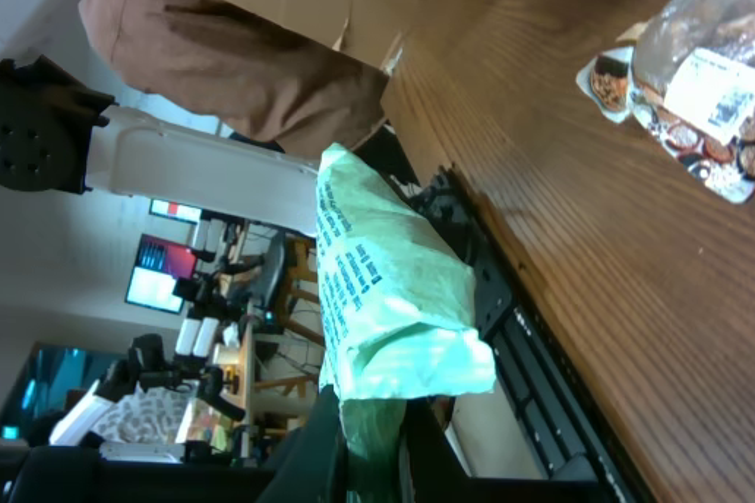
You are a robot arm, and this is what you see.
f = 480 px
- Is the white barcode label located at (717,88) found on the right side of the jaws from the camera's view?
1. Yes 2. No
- 1
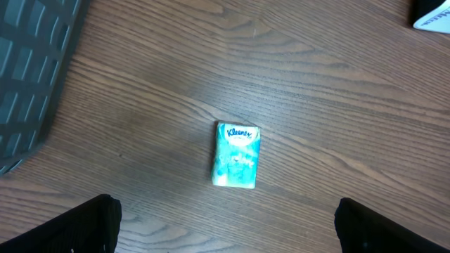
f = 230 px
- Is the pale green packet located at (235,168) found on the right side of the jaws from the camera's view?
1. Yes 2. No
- 1
